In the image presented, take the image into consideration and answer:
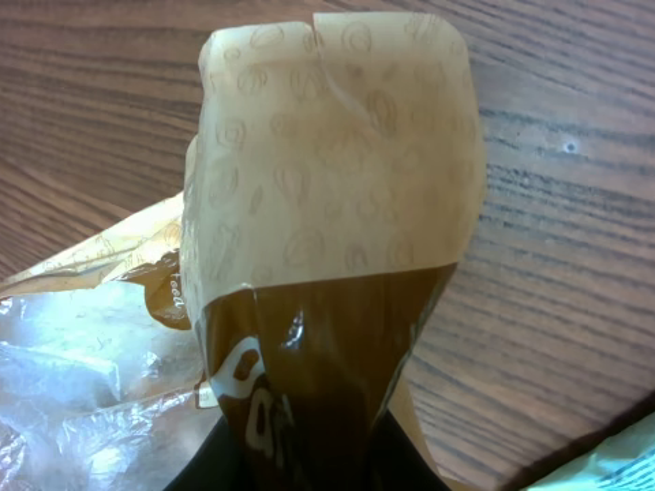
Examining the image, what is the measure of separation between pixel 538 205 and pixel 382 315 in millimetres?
125

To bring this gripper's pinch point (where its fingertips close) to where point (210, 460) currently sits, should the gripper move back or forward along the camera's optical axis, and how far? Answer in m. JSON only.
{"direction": "back", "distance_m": 0.033}

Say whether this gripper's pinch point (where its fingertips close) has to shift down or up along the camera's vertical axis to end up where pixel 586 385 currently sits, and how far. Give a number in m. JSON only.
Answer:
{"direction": "down", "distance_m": 0.025}

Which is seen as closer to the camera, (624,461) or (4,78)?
(624,461)

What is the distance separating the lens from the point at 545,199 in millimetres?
178

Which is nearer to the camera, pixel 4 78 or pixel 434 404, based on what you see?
pixel 434 404

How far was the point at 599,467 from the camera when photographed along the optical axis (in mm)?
175

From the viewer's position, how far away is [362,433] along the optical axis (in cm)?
7.0

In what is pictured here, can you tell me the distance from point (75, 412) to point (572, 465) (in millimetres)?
224

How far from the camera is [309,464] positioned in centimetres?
7.2

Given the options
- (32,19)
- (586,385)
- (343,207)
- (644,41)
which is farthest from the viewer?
(32,19)

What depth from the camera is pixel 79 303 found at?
200mm

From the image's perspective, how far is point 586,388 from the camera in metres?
0.187

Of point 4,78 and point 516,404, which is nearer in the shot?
point 516,404

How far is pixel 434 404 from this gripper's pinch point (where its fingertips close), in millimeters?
124

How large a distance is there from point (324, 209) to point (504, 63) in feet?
0.415

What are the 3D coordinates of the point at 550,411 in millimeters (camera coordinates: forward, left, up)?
(191, -96, -72)

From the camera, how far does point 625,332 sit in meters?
0.180

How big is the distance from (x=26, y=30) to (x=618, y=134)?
10.75 inches

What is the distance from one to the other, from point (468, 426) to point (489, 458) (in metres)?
0.018

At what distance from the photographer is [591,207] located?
6.89 inches

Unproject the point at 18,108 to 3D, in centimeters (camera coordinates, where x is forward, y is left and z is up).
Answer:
(22.4, 16.0, 7.1)

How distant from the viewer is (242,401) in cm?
7.5

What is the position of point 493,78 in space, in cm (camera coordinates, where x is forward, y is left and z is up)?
(17.5, -6.6, 6.6)

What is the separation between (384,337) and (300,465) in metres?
0.026

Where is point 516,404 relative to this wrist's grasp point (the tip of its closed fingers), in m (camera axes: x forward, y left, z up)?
(0.099, -0.084, -0.035)

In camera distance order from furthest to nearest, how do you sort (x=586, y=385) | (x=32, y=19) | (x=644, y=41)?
(x=32, y=19), (x=586, y=385), (x=644, y=41)
